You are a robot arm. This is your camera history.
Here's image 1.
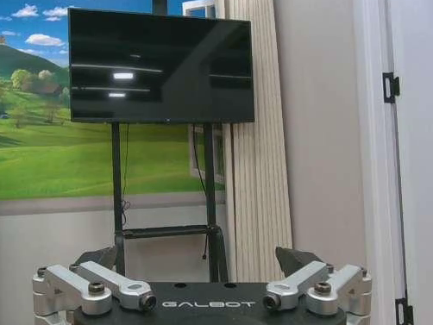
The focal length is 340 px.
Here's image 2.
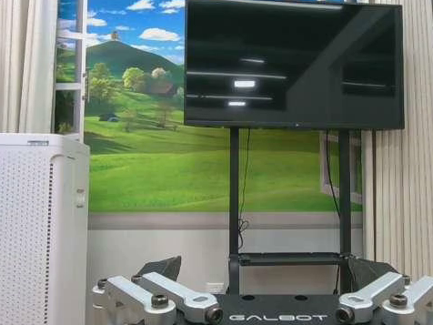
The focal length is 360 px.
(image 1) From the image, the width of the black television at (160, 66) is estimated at 55 cm.
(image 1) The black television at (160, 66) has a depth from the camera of 172 cm.
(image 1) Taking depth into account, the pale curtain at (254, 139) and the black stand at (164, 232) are 75 cm apart.
